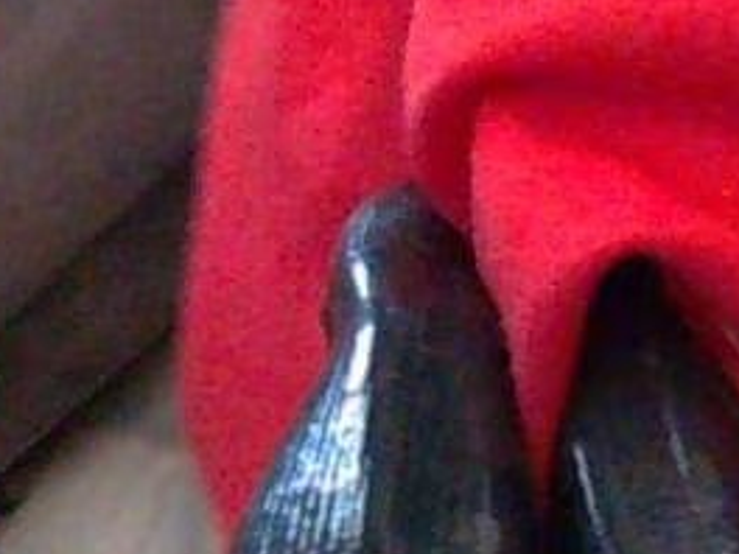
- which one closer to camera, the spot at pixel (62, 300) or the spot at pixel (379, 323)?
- The spot at pixel (379, 323).
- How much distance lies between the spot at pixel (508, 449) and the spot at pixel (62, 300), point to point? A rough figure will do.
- 37 inches.
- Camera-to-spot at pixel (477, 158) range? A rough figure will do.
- 3 inches.
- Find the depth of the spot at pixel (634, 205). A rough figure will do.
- 3 inches.
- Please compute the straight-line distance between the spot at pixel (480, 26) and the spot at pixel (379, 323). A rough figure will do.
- 1 inch.
